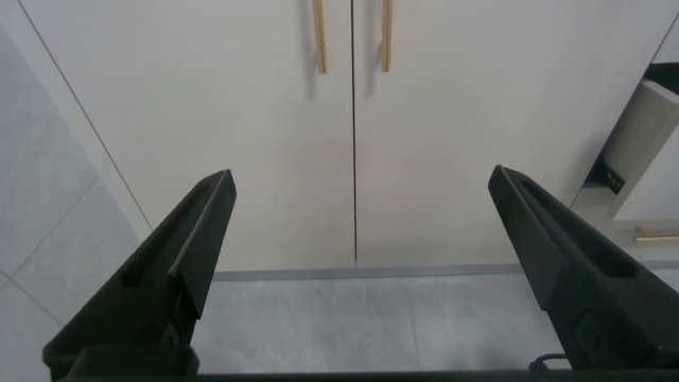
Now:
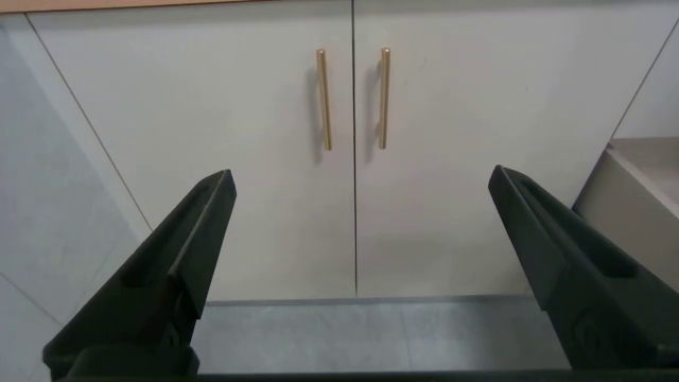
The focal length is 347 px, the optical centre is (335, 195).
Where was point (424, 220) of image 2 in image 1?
[432, 171]
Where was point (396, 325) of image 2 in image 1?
[399, 300]
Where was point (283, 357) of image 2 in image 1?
[276, 334]
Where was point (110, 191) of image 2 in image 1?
[75, 134]
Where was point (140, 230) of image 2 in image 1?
[112, 184]
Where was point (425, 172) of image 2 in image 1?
[434, 109]
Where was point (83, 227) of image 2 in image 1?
[39, 170]
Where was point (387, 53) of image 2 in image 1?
out of view
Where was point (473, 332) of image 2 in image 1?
[484, 307]
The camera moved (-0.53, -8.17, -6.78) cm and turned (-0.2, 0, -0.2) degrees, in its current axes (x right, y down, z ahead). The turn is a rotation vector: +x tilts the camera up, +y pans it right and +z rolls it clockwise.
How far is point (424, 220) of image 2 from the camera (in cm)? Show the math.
In image 1: (432, 171)
Lens distortion: small
With the camera's turn undone = (432, 171) rotated by (0.2, 0, 0.2) degrees = (432, 170)
Shift in y = 170 - 220 = -50 px
Pixels from centre = 170 - 195 = -25 px
Depth = (focal length × move down - pixels from centre × move ahead) / shift = (347 × (-8.17) - (-25) × (-6.78)) / (-50) = (-2834.99 - 169.5) / (-50) = -3004.49 / (-50) = 60.1 cm
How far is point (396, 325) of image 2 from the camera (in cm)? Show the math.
In image 1: (399, 300)
Lens distortion: small
With the camera's turn undone = (399, 300) rotated by (0.2, 0, 0.2) degrees = (399, 299)
Shift in y = 299 - 325 = -26 px
Pixels from centre = 299 - 195 = 104 px
Depth = (focal length × move down - pixels from centre × move ahead) / shift = (347 × (-8.17) - 104 × (-6.78)) / (-26) = (-2834.99 - (-705.12)) / (-26) = -2129.87 / (-26) = 81.9 cm
